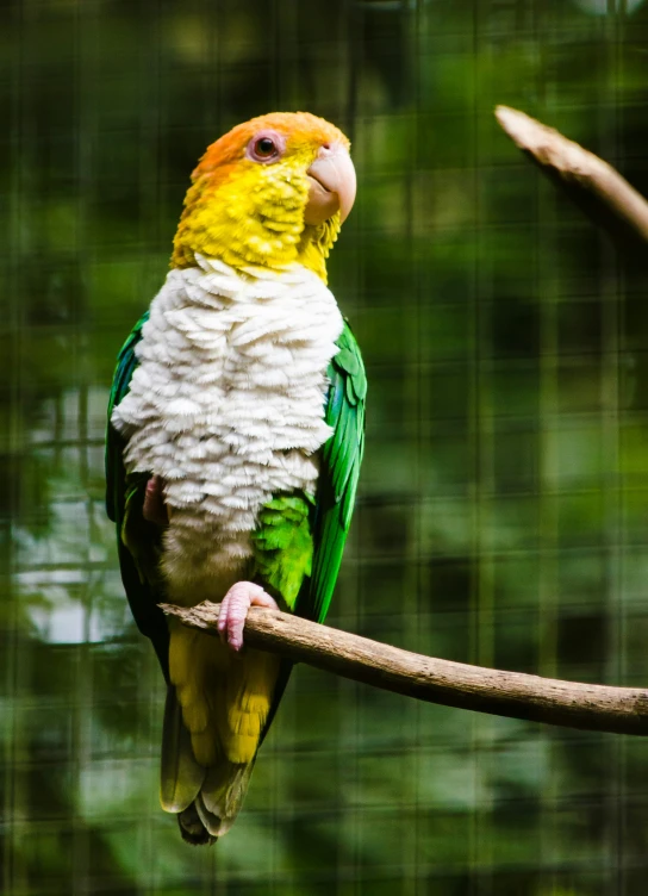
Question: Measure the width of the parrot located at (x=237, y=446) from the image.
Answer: About 0.076 m across.

